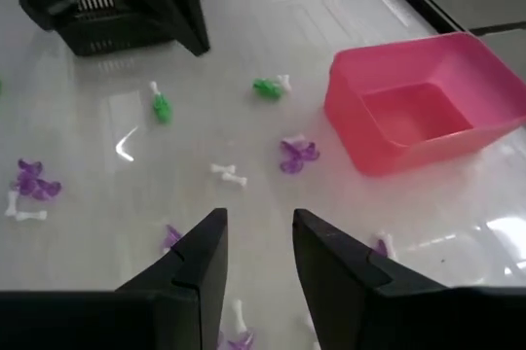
**Question:** Cutting the print down the middle and keeping only the right piece, would you still have most of the pink bin at <427, 97>?
**Answer:** yes

**Question:** Suppose the white bone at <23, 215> moved straight down the image without any sideways drift. Would it end up in the right half of the frame?
**Answer:** no

**Question:** In the camera's view, which way, left or right, should the white bone be pushed to move it toward the gripper?
**Answer:** right

**Question:** Which side of the pink bin at <427, 97> do I nudge, right or left, so it ends up farther from the middle of the image?
**Answer:** left

